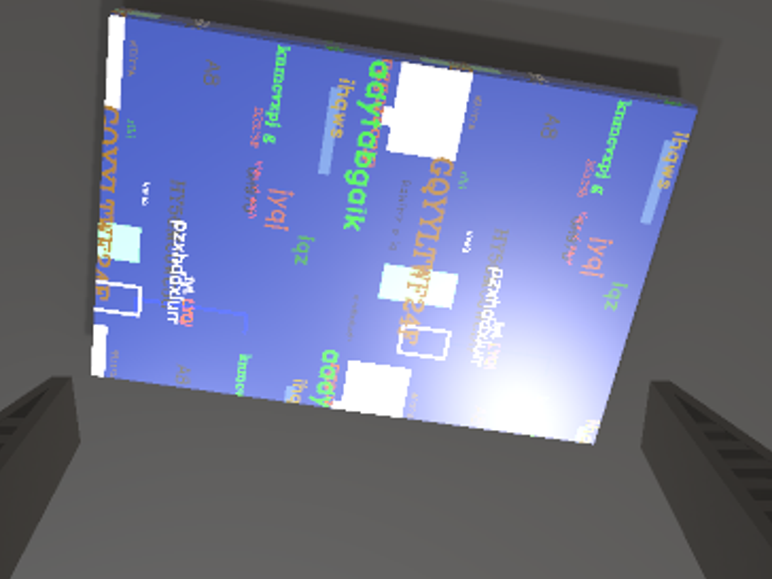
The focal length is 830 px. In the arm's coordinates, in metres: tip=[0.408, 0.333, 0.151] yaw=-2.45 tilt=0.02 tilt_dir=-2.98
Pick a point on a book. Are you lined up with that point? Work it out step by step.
Book: at (372, 225)
Going straight down, the gripper lands at: (355, 189)
Gap right in the picture: about 0.005 m
Gap up in the picture: about -0.012 m
Picture right, in the arm's axes = (cos(yaw), sin(yaw)) = (cos(-2.45), sin(-2.45)) = (-0.770, -0.638)
Picture up, in the arm's axes = (-sin(yaw), cos(yaw)) = (0.638, -0.770)
Move = gap right * picture right + gap up * picture up = 0.005 * (-0.770, -0.638) + (-0.012) * (0.638, -0.770) = (-0.012, 0.006) m
Goal = tip + move = (0.408, 0.333) + (-0.012, 0.006) = (0.396, 0.339) m
Length of the move = sqrt((-0.012)^2 + 0.006^2) = 0.013 m
Lined up (within 0.02 m)? 0.013 < 0.02, so yes
